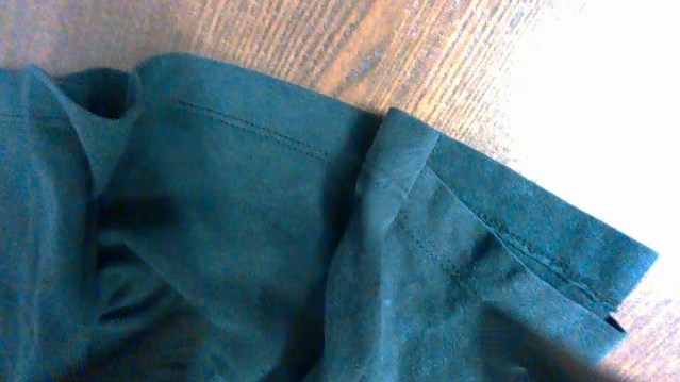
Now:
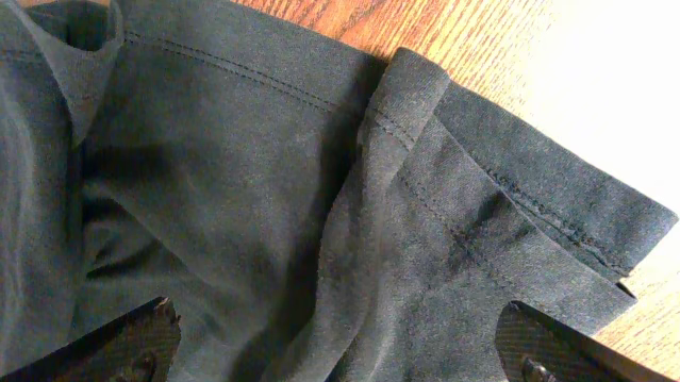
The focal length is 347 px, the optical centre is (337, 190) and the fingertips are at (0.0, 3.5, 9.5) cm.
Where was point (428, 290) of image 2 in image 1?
[428, 328]
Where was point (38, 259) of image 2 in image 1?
[55, 305]
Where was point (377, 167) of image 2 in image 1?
[376, 217]
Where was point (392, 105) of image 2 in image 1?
[387, 161]
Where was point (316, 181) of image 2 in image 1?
[319, 226]
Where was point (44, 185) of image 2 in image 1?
[63, 234]
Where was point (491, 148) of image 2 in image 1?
[479, 193]
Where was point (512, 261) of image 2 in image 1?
[505, 299]
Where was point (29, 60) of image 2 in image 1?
[57, 124]
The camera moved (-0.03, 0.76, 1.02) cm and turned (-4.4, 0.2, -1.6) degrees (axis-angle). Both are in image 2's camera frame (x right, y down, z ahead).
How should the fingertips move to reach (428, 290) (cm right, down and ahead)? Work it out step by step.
Match in image 1: (428, 328)
Lens distortion: small
Without the rotation = (428, 328) rotated by (4.4, -0.2, 1.6) degrees = (421, 300)
Disparity in y = 300 - 290 = 10 px
Pixels from centre = 300 - 190 = 110 px
Depth = (focal length · move down - pixels from centre · move ahead) / disparity = (347 · 0.76 - 110 · 1.02) / 10 = (263.72 - 112.2) / 10 = 151.52 / 10 = 15.2 cm
Right of the camera = (x - centre x) · depth / focal length = (428 - 337) · 15.2 / 347 = 4.0 cm
Down from the camera = (y - centre y) · depth / focal length = (290 - 190) · 15.2 / 347 = 4.4 cm
Offset = (right, down, depth) - fingertips = (4.0, 4.4, 15.2) - (0.0, 3.5, 9.5) = (4.0, 0.9, 5.7) cm
Between the fingers? no
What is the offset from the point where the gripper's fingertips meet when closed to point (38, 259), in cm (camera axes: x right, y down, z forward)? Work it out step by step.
Match in image 1: (55, 305)
Lens distortion: small
Without the rotation = (55, 305) rotated by (4.4, -0.2, 1.6) degrees = (56, 269)
Disparity in x = 56 - 38 = 18 px
Pixels from centre = 56 - 337 = -281 px
Depth = (focal length · move right - pixels from centre · move ahead) / disparity = (347 · (-0.03) - (-281) · 1.02) / 18 = (-10.41 - (-286.62)) / 18 = 276.21 / 18 = 15.3 cm
Right of the camera ≈ -13.4 cm
Down from the camera ≈ 3.1 cm
Offset = (right, down, depth) - fingertips = (-13.4, 3.1, 15.3) - (0.0, 3.5, 9.5) = (-13.4, -0.4, 5.8) cm
Between the fingers? no
